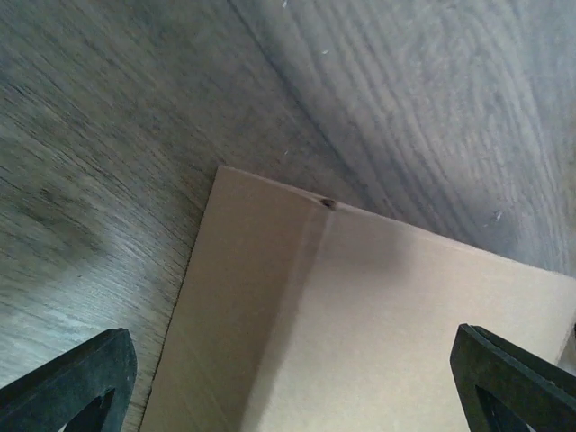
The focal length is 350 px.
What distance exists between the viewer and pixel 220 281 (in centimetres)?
11.5

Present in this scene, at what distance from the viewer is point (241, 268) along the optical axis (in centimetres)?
10.6

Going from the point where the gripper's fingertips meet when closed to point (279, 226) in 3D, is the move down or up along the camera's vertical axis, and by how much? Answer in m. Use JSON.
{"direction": "up", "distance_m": 0.033}

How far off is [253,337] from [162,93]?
3.29 inches

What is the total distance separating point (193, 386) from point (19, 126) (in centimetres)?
9.4

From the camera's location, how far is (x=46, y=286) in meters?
0.112

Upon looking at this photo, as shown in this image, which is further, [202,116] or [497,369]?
[202,116]

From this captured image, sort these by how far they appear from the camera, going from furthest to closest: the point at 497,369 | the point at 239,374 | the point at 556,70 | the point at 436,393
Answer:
the point at 556,70 → the point at 436,393 → the point at 239,374 → the point at 497,369

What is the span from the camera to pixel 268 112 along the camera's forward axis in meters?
0.140

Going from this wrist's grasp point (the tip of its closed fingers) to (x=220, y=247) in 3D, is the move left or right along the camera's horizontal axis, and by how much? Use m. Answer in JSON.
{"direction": "left", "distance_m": 0.025}

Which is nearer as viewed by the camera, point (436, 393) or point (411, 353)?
point (411, 353)

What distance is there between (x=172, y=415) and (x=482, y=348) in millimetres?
104

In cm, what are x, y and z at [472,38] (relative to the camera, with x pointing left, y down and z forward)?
(-10.3, -10.3, 19.8)

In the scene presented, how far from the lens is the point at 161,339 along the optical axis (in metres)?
0.140

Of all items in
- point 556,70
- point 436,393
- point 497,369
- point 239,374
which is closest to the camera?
point 497,369

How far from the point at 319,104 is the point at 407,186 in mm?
78

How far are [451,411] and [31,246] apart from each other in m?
0.182

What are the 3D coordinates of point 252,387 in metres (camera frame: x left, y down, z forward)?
(0.010, 0.044, 0.091)

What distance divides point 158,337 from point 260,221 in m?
0.073

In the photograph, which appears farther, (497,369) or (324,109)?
(324,109)

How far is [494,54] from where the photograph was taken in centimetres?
21.4

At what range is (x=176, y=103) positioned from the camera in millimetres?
120

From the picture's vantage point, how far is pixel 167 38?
11.3 centimetres

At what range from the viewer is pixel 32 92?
0.098 m

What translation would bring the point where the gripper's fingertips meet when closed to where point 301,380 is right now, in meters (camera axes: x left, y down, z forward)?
(-0.002, 0.010, 0.002)

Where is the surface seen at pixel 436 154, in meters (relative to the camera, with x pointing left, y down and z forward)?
(-0.085, -0.038, 0.207)

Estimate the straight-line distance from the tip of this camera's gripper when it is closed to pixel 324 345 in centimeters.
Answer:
0.9
